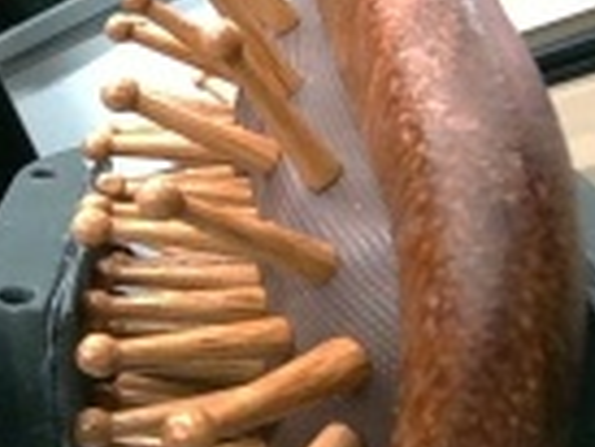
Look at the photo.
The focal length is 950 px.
(1) Need depth of pixel (62, 141) from the camera. Roughly is fine.
Solution: ~1647 millimeters
(2) Check which of pixel (171, 318) and pixel (505, 366) is farther from the camera.
Solution: Pixel (171, 318)
(3) Give the depth of pixel (432, 101) relative to the camera. Roughly is fine.
Solution: ~75 millimeters
(4) What's the z-distance of pixel (62, 331) from the camera? Roughly is fine.
Solution: ~83 millimeters
(5) Not the pixel distance, the real one: how far is pixel (505, 366) from pixel (171, 318)? Roughly is fine.
Solution: ~35 millimeters
